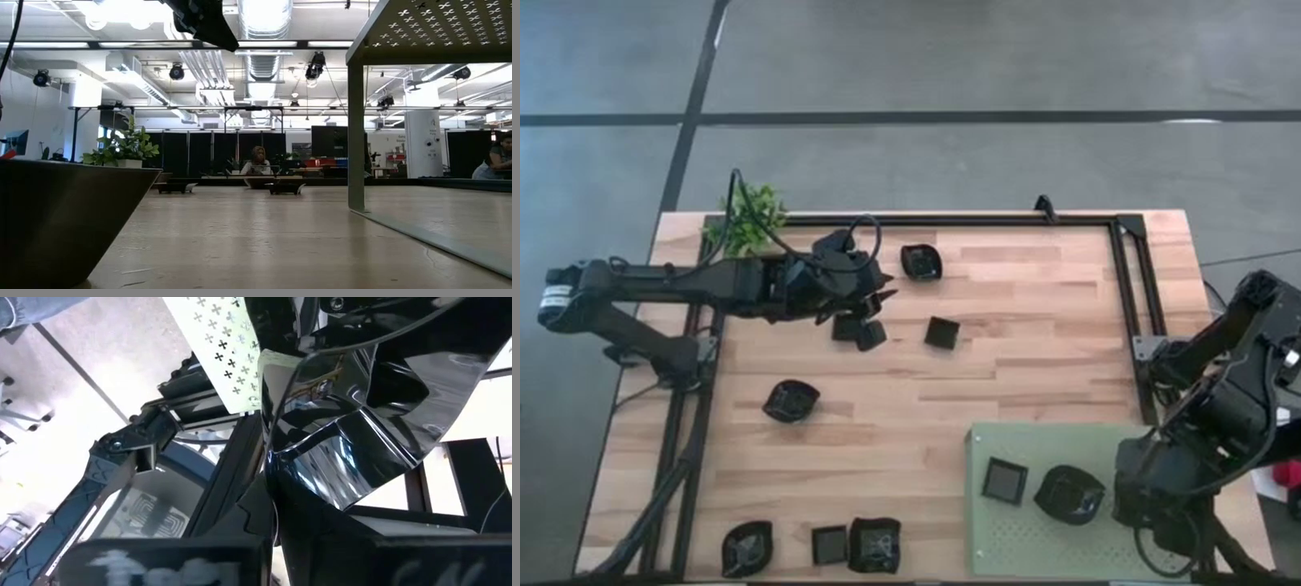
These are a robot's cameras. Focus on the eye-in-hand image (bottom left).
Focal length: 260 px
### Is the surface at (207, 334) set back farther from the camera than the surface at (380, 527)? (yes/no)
no

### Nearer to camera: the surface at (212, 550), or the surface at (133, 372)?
the surface at (212, 550)

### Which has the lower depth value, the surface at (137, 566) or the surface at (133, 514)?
the surface at (137, 566)

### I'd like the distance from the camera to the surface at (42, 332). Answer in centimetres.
166.8 cm

